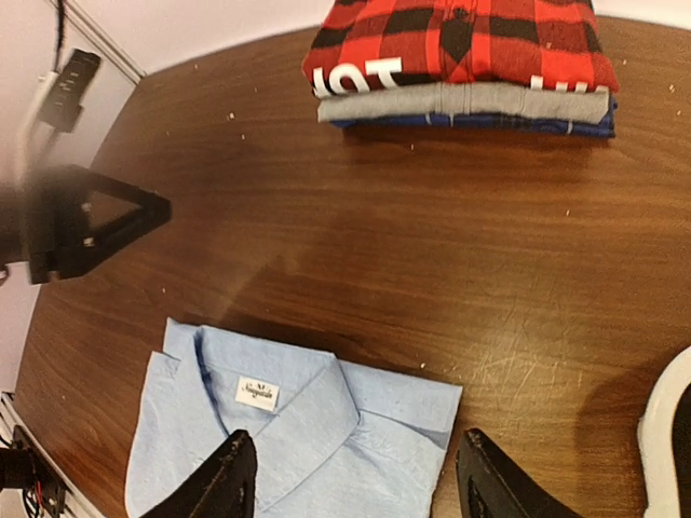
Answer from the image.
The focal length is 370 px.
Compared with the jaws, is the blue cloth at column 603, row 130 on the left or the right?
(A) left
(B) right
B
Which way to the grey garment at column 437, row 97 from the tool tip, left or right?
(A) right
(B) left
A
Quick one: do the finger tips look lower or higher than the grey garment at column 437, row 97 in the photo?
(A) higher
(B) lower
B
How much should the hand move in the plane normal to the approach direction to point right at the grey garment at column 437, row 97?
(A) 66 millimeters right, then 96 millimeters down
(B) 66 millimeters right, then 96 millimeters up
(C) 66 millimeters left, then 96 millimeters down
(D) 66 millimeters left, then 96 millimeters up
B
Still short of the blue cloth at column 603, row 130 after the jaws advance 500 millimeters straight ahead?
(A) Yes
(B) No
B
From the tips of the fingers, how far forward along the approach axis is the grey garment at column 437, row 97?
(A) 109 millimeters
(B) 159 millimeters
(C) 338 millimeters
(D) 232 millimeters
D
